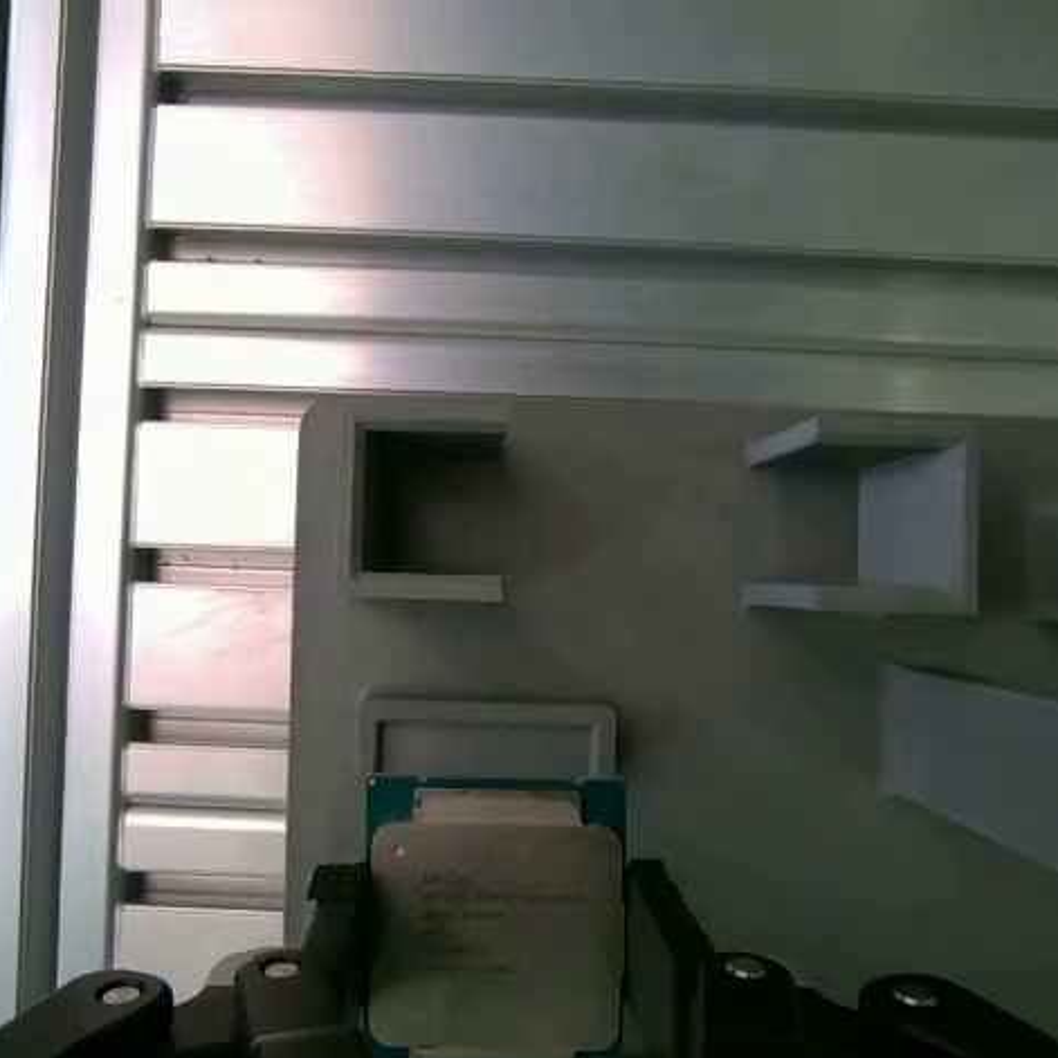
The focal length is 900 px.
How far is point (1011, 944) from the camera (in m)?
0.212
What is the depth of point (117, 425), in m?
0.221
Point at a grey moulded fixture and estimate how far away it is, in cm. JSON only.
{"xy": [877, 488], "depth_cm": 20.5}
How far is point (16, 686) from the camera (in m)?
0.220
